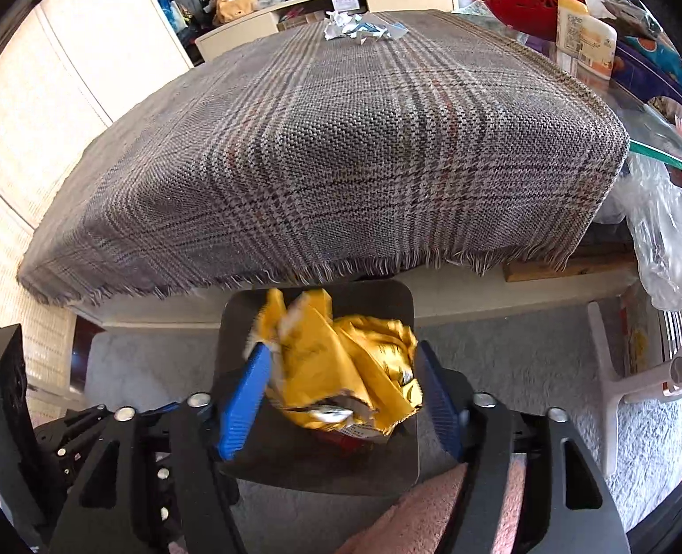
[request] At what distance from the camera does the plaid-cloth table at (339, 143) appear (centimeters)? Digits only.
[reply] 12.8
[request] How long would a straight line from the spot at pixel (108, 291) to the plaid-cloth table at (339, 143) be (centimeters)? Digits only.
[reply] 38.2
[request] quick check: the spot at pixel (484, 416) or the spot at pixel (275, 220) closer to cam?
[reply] spot at pixel (484, 416)
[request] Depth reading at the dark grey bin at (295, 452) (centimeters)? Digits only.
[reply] 19.4
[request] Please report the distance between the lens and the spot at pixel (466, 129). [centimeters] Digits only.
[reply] 11.4
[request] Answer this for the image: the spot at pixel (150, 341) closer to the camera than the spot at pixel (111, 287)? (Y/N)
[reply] N
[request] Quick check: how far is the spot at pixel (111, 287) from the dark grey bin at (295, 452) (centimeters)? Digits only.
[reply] 31.6
